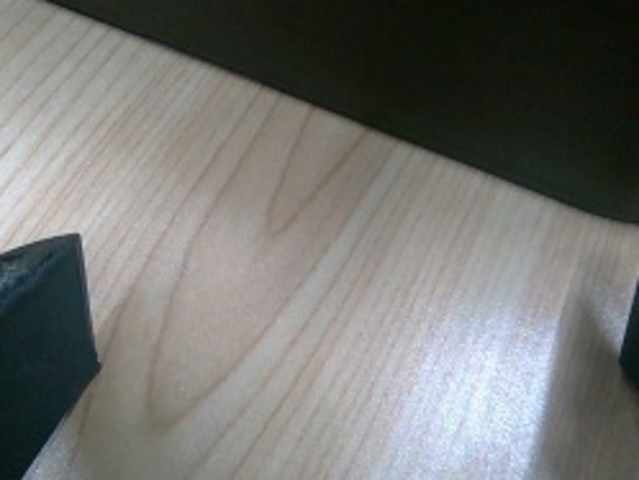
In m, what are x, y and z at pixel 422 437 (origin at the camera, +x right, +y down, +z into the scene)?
(0.017, 0.032, 0.090)

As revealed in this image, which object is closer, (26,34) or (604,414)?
(604,414)

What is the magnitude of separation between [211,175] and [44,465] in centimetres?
5.8

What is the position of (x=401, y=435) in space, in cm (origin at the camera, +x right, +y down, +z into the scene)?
(1.3, 3.2, 9.0)

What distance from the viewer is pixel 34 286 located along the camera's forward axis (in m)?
0.070

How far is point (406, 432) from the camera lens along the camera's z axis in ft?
0.297

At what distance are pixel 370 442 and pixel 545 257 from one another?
0.047 m

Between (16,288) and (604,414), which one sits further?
(604,414)

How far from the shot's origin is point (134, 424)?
0.090 meters

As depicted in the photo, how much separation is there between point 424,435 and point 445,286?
2.6 centimetres

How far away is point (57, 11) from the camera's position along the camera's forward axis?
5.02 inches

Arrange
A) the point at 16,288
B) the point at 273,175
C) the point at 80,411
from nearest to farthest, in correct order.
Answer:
the point at 16,288
the point at 80,411
the point at 273,175

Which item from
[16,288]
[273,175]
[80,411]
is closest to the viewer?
[16,288]

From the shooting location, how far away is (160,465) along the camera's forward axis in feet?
0.286

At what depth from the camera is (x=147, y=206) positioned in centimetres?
10.7

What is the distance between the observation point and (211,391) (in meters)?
0.092

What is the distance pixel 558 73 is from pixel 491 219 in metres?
0.032

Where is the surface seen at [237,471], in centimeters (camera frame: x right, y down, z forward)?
(-1.3, 3.6, 8.7)

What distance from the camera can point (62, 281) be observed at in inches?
2.98

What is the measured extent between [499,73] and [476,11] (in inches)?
0.45

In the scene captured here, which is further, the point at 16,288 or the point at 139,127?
the point at 139,127

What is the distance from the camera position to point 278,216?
0.106 metres

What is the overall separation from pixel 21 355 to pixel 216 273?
1.54 inches
